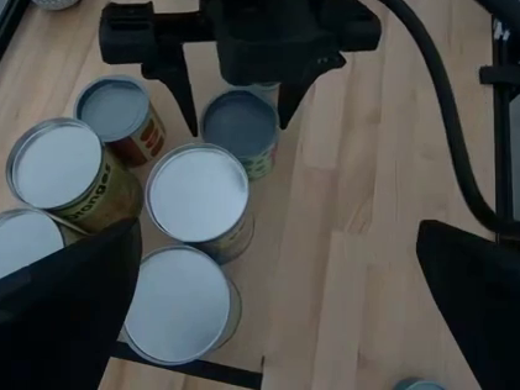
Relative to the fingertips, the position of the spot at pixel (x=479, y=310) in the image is lower.
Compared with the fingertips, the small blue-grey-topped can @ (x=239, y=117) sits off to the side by 21mm to the left.
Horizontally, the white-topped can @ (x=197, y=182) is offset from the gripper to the left.
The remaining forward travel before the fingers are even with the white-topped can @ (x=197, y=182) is 153mm.
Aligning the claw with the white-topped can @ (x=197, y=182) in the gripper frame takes 47mm to the left and 43mm down.
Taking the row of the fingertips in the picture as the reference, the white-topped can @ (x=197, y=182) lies above it.
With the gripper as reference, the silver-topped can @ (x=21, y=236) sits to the left.
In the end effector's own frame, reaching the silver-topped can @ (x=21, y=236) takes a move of 160mm to the left, 73mm down and 132mm forward.
